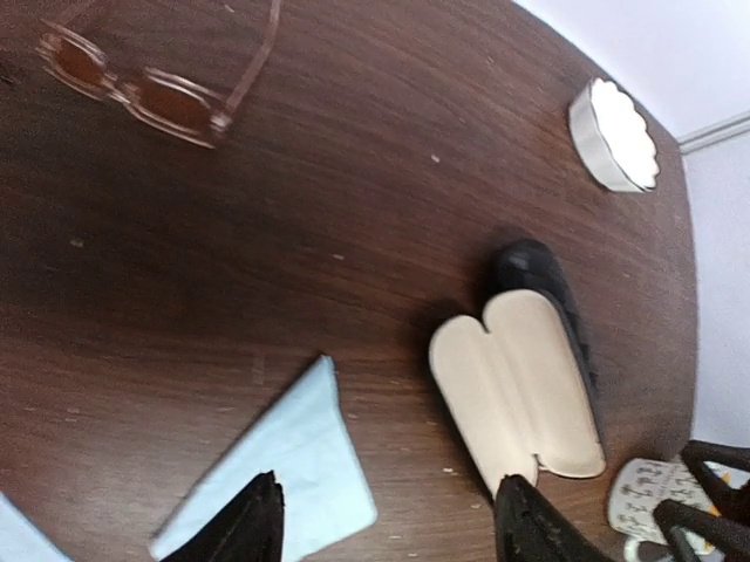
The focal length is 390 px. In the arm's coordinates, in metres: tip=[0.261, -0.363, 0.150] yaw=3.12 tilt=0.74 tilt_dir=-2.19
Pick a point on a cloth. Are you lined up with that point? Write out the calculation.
Cloth: at (300, 441)
Going straight down, the gripper lands at: (280, 420)
Error right in the image ≈ 0.012 m
Error up in the image ≈ -0.014 m
Image right, in the arm's axes = (cos(yaw), sin(yaw)) = (cos(3.12), sin(3.12)) = (-1.000, 0.022)
Image up, in the arm's axes = (-sin(yaw), cos(yaw)) = (-0.022, -1.000)
Move = error right × image right + error up × image up = 0.012 × (-1.000, 0.022) + (-0.014) × (-0.022, -1.000) = (-0.012, 0.014) m
Target = tip + move = (0.261, -0.363) + (-0.012, 0.014) = (0.249, -0.349) m
Length of the move = √((-0.012)² + 0.014²) = 0.018 m
Lined up (within 0.02 m)? 0.018 < 0.02, so yes
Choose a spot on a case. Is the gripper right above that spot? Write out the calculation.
Case: at (517, 392)
Going straight down, the gripper lands at: (280, 420)
Error right in the image ≈ 0.164 m
Error up in the image ≈ 0.011 m
Image right, in the arm's axes = (cos(yaw), sin(yaw)) = (cos(3.12), sin(3.12)) = (-1.000, 0.022)
Image up, in the arm's axes = (-sin(yaw), cos(yaw)) = (-0.022, -1.000)
Move = error right × image right + error up × image up = 0.164 × (-1.000, 0.022) + 0.011 × (-0.022, -1.000) = (-0.164, -0.007) m
Target = tip + move = (0.261, -0.363) + (-0.164, -0.007) = (0.097, -0.370) m
Length of the move = √((-0.164)² + (-0.007)²) = 0.164 m
Lined up (within 0.02 m)? 0.164 ≥ 0.02, so no
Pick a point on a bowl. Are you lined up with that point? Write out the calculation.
Bowl: at (615, 146)
Going straight down, the gripper lands at: (280, 420)
Error right in the image ≈ 0.314 m
Error up in the image ≈ 0.249 m
Image right, in the arm's axes = (cos(yaw), sin(yaw)) = (cos(3.12), sin(3.12)) = (-1.000, 0.022)
Image up, in the arm's axes = (-sin(yaw), cos(yaw)) = (-0.022, -1.000)
Move = error right × image right + error up × image up = 0.314 × (-1.000, 0.022) + 0.249 × (-0.022, -1.000) = (-0.319, -0.242) m
Target = tip + move = (0.261, -0.363) + (-0.319, -0.242) = (-0.058, -0.605) m
Length of the move = √((-0.319)² + (-0.242)²) = 0.400 m
Lined up (within 0.02 m)? 0.400 ≥ 0.02, so no
